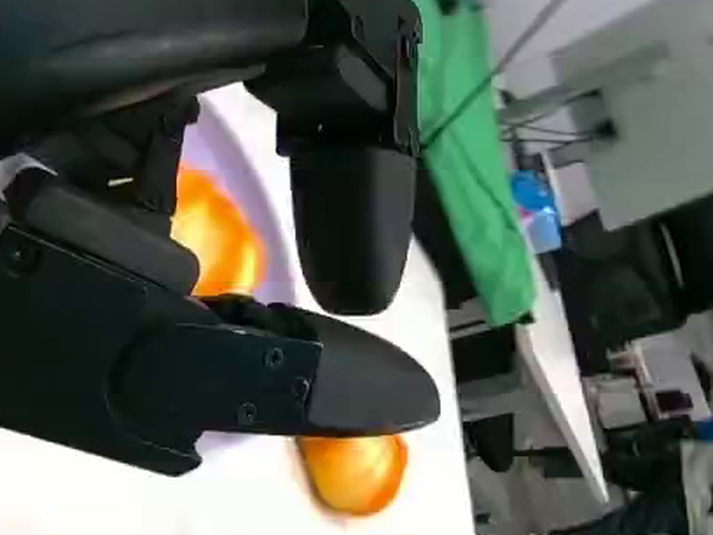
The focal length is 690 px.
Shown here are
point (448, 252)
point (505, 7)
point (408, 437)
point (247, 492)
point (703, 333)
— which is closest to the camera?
point (247, 492)

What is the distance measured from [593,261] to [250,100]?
1.37 m

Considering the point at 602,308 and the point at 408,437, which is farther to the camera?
the point at 602,308

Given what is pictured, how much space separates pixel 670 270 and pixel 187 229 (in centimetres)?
165.8

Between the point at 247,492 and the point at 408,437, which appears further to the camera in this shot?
the point at 408,437

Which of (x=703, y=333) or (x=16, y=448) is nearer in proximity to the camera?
(x=16, y=448)

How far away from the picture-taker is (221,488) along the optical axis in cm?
34.1

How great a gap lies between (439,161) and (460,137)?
5.1cm

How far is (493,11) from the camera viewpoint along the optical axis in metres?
1.71

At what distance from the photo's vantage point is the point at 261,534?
361 mm

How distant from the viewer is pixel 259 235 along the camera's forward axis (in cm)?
41.7

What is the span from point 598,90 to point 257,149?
95.0cm

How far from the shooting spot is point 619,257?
1701 mm

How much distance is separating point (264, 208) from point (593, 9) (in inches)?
61.41

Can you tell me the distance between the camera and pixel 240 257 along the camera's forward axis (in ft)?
1.05

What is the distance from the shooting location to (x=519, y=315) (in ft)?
2.84

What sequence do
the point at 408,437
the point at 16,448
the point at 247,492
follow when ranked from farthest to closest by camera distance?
1. the point at 408,437
2. the point at 247,492
3. the point at 16,448

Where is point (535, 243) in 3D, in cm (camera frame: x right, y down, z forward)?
(29.5, -4.0, 115.8)

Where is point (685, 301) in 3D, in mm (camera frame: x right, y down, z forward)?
(808, 82, 1741)

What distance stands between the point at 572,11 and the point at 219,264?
1.65 meters

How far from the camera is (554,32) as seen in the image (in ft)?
5.74

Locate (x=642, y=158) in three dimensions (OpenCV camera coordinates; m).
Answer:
(0.467, -0.181, 1.144)

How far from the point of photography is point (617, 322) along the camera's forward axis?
1.82 meters
